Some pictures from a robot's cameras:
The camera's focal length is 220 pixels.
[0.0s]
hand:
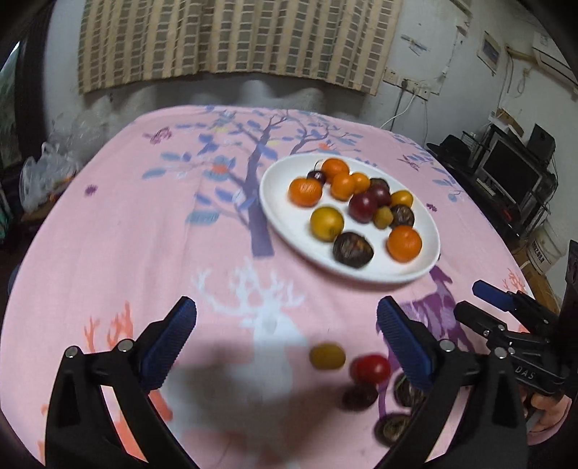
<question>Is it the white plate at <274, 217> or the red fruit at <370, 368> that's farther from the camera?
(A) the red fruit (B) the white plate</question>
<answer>(B)</answer>
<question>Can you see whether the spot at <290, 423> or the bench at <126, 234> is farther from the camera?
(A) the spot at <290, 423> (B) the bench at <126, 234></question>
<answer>(B)</answer>
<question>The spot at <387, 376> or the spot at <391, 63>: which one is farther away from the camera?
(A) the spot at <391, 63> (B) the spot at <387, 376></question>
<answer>(A)</answer>
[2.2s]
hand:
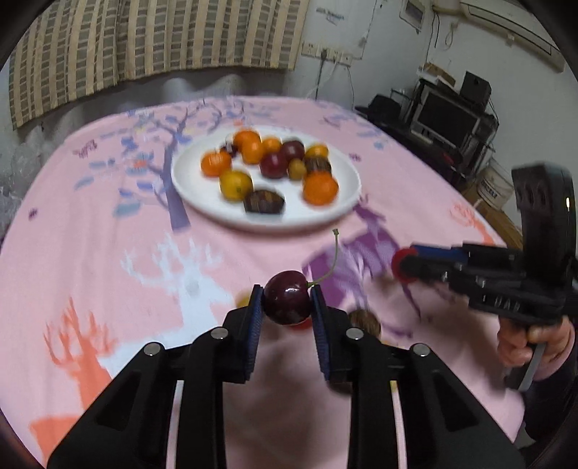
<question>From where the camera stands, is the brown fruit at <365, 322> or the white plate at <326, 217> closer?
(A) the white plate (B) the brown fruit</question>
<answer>(B)</answer>
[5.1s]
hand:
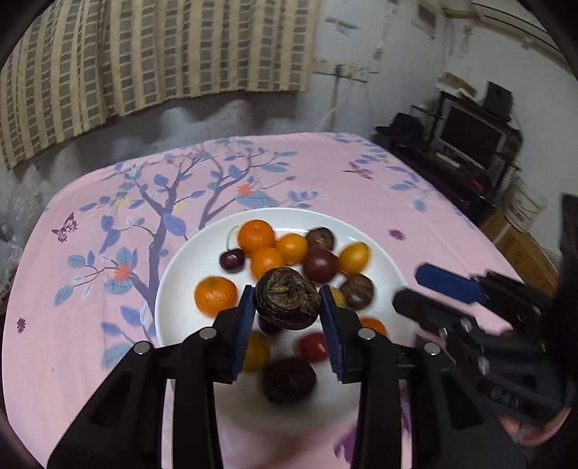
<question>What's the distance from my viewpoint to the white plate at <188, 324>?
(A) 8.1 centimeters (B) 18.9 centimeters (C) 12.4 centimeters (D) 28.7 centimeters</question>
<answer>(B)</answer>
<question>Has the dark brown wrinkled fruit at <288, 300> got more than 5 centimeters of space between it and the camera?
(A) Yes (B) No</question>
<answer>(A)</answer>
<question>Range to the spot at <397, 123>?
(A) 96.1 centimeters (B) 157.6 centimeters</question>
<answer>(A)</answer>
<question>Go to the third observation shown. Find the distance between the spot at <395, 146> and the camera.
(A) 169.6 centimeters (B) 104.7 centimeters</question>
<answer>(B)</answer>
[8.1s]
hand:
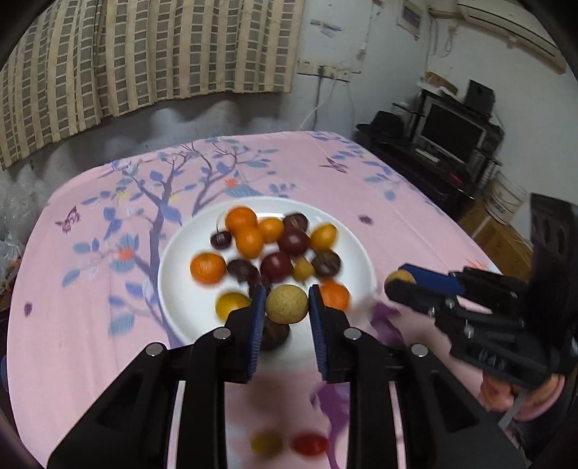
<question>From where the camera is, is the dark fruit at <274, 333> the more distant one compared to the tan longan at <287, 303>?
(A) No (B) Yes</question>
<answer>(B)</answer>
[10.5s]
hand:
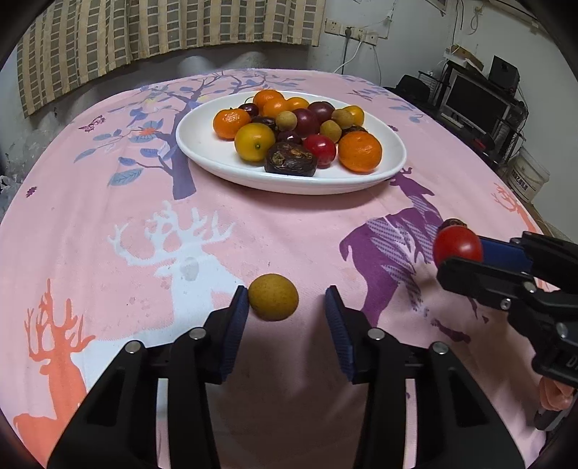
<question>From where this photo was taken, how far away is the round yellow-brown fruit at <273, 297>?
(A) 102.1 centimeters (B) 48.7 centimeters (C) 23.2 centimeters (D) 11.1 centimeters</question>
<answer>(D)</answer>
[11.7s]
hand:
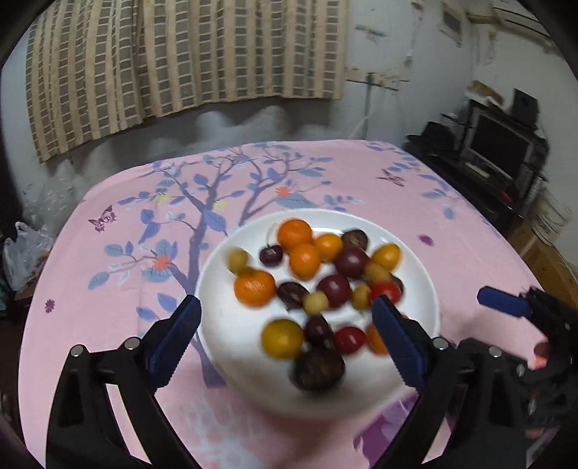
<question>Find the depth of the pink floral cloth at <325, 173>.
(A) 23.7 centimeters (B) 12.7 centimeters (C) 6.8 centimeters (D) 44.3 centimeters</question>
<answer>(D)</answer>
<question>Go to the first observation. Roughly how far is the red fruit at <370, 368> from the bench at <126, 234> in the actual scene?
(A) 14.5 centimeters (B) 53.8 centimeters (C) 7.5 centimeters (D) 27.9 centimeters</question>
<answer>(D)</answer>
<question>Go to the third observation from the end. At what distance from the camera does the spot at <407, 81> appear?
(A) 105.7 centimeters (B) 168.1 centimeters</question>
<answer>(A)</answer>
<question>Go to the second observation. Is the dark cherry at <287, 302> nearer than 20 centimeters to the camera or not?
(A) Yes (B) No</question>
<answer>(A)</answer>
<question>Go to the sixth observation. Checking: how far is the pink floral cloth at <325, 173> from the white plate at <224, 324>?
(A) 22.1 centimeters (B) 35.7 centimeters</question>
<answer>(B)</answer>
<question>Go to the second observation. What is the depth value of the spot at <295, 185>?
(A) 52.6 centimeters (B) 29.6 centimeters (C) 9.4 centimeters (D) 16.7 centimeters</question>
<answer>(B)</answer>
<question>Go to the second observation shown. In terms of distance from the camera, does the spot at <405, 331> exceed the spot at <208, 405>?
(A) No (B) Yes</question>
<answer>(B)</answer>
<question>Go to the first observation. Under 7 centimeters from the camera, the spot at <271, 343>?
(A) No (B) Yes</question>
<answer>(A)</answer>
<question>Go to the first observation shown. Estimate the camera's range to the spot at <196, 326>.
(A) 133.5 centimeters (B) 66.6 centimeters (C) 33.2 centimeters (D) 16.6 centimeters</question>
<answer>(D)</answer>
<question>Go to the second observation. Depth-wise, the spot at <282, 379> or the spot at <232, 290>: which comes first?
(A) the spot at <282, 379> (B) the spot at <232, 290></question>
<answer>(A)</answer>
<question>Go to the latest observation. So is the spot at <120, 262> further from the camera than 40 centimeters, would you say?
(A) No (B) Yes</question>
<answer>(A)</answer>
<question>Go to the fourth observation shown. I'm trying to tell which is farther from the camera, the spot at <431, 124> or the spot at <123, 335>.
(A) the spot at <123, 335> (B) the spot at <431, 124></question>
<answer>(B)</answer>
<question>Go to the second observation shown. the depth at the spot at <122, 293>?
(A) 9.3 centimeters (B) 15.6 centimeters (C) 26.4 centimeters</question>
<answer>(B)</answer>
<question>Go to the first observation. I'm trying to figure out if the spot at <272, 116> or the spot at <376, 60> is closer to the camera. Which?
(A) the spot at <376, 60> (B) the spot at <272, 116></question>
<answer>(B)</answer>
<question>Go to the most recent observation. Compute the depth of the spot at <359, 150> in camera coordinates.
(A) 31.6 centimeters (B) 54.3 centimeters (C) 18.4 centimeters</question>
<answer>(B)</answer>
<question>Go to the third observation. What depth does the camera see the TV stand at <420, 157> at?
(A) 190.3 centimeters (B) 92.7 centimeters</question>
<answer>(B)</answer>
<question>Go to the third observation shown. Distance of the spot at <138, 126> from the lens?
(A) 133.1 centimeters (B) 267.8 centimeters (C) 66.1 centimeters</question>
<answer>(C)</answer>
